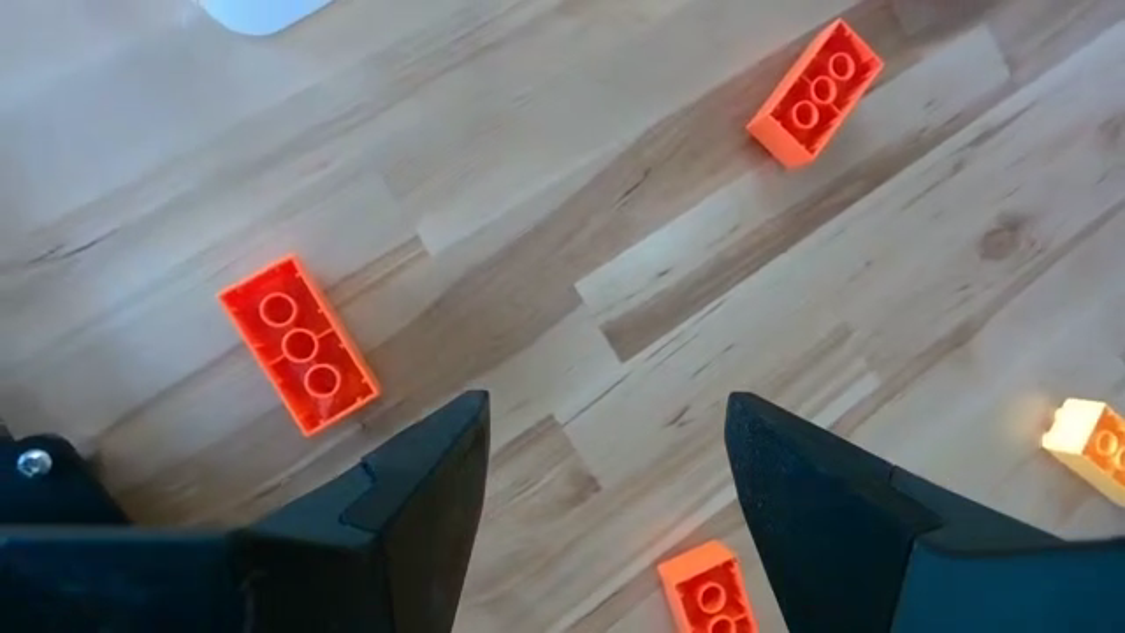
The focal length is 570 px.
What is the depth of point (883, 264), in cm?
30.0
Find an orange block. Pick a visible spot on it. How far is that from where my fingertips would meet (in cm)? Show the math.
Where the fingertips would meet: pixel (618, 421), depth ≈ 11.0 cm
Orange block: pixel (795, 123), depth ≈ 26.7 cm
Forward = object depth - fingertip depth = 26.7 - 11.0 = 15.7 cm
Right of the fingertips ≈ 9.8 cm
Down from the fingertips ≈ -11.2 cm
Distance = sqrt(forward^2 + right^2 + down^2) = sqrt(15.7^2 + 9.8^2 + (-11.2)^2) = 21.6 cm
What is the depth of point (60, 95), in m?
0.22
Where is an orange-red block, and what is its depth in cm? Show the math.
Position in the image: (310, 359)
Edges: (256, 274), (345, 415)
Size in pixels = sqrt((345 - 256)^2 + (415 - 274)^2) = 167 px
Real size ≈ 6.4 cm
Depth = focal length * real size / size in pixels = 570 * 6.4 / 167 = 21.8 cm
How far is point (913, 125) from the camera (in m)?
0.30
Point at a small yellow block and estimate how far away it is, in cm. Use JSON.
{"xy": [1083, 440], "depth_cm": 29.9}
